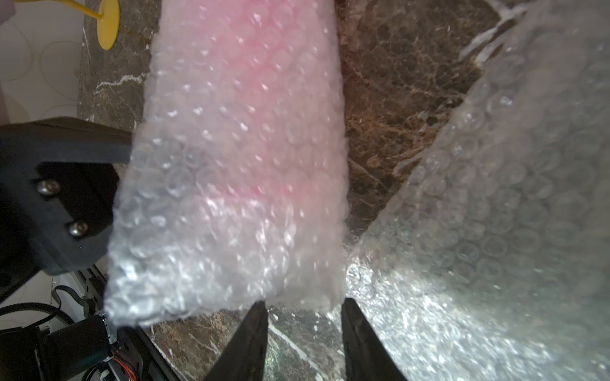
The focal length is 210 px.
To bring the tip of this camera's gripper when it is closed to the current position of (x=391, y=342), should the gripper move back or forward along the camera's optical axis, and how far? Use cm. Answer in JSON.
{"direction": "forward", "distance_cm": 4.1}

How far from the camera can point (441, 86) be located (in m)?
0.124

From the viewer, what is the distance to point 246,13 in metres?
0.101

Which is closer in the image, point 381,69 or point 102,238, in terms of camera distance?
point 102,238

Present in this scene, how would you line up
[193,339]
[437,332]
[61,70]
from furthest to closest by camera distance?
[61,70] > [193,339] > [437,332]

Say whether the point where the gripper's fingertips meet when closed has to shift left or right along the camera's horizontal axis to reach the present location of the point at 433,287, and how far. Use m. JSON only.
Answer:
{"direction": "right", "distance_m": 0.073}

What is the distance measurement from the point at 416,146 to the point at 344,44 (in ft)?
0.275

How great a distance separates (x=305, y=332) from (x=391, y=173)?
134mm

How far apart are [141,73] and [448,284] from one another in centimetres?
38.7

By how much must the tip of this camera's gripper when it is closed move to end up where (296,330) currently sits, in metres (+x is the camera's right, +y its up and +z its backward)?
(-0.006, -0.058, -0.082)

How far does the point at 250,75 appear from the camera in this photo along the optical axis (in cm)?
9.7

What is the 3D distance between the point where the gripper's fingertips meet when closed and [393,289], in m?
0.068

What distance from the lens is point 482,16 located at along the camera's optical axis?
0.114 meters

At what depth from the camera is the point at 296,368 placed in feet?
0.584

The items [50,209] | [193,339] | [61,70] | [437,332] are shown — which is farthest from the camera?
[61,70]

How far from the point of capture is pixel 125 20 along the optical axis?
298mm

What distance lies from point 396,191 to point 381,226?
0.024 m

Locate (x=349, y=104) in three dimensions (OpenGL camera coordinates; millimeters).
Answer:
(32, 55, -150)

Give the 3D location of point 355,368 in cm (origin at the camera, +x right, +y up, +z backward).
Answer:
(1.9, -5.9, -7.6)

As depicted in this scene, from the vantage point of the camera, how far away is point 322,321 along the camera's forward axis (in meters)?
0.165

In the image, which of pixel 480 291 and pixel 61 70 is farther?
pixel 61 70

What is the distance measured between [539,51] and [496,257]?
0.316ft

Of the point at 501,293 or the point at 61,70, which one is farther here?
the point at 61,70

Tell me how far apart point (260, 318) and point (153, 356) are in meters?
0.321

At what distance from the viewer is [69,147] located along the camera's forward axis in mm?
92

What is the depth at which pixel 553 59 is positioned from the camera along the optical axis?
101mm

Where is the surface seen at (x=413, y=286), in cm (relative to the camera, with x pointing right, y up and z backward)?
(6.5, -5.4, -12.7)
